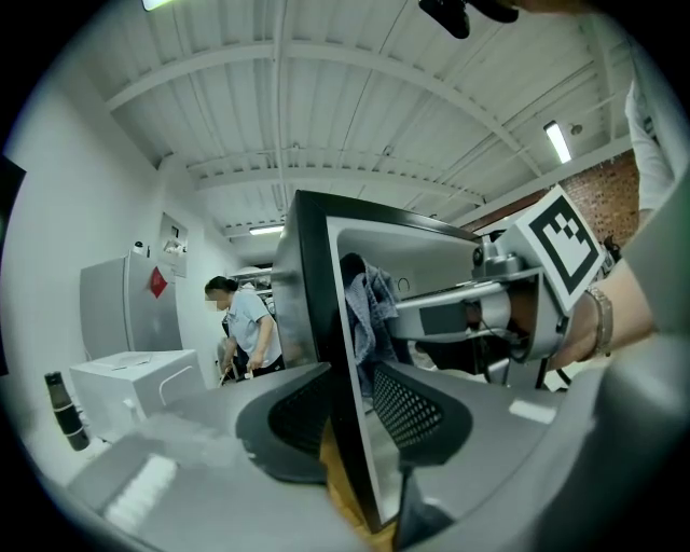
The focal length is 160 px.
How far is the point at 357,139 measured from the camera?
162.0 cm

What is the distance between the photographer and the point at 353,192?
2.76m

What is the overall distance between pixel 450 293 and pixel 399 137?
94.87 inches

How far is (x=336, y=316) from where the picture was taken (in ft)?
0.37

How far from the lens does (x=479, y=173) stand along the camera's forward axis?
2237 mm

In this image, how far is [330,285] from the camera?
11.3 cm

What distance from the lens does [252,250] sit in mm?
3661

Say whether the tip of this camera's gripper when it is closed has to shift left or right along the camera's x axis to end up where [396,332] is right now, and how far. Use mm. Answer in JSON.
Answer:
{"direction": "right", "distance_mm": 30}

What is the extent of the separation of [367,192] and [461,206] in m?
2.61

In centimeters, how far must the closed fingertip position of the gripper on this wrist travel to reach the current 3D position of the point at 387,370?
2.2

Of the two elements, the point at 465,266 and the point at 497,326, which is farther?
the point at 465,266

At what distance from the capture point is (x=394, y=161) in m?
2.05

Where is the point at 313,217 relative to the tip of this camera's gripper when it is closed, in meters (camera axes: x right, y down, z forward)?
(-0.036, -0.100, 0.002)

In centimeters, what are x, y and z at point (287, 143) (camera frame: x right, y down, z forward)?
(-76.1, -161.6, 151.6)

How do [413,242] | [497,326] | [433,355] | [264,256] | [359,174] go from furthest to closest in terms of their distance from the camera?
[264,256], [359,174], [413,242], [433,355], [497,326]

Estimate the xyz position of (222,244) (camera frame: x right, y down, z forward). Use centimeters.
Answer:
(-274.0, -77.1, 288.7)

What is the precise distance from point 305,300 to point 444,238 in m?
0.21

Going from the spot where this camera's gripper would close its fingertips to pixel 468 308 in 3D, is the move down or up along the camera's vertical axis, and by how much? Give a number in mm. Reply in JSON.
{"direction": "up", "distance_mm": 34}

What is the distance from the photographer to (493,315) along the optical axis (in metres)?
0.09

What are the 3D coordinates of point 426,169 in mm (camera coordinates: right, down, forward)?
(1238, -1843, 2263)

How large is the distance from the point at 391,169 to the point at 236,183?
2288 millimetres

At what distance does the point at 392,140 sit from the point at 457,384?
8.140 feet

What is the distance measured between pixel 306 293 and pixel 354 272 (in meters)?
0.06

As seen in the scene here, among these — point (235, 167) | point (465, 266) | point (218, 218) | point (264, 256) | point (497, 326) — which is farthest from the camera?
point (264, 256)

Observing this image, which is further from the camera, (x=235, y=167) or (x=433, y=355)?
(x=235, y=167)

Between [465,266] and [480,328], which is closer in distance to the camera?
[480,328]

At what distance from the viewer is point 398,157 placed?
1989mm
